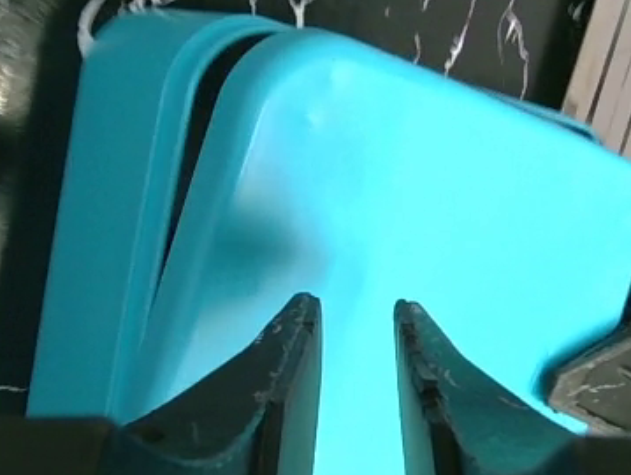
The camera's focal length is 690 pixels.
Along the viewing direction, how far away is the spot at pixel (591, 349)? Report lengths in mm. Around 243 millimeters.
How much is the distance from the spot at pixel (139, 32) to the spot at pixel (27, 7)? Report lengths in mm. Approximately 32 millimeters.
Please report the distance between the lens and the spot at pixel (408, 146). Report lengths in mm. It's roughly 170 millimeters from the lens.
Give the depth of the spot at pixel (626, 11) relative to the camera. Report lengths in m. The spot at pixel (626, 11) sits about 0.35 meters away.
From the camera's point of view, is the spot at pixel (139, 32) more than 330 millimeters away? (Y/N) N
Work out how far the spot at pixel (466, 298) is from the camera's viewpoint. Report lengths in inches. Estimated at 8 inches.
